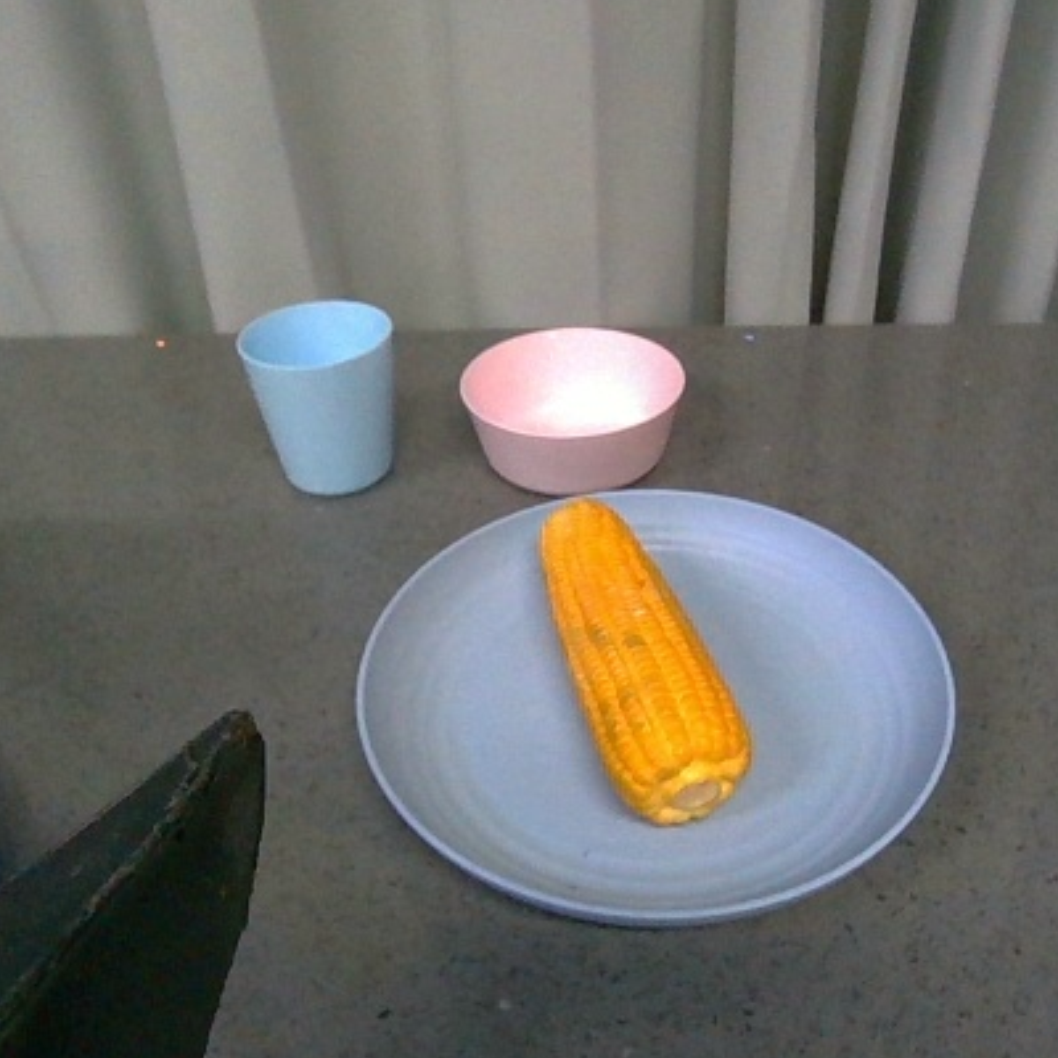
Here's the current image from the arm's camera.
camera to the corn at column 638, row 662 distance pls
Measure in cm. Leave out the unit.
37.4
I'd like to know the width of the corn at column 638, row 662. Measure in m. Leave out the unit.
0.049
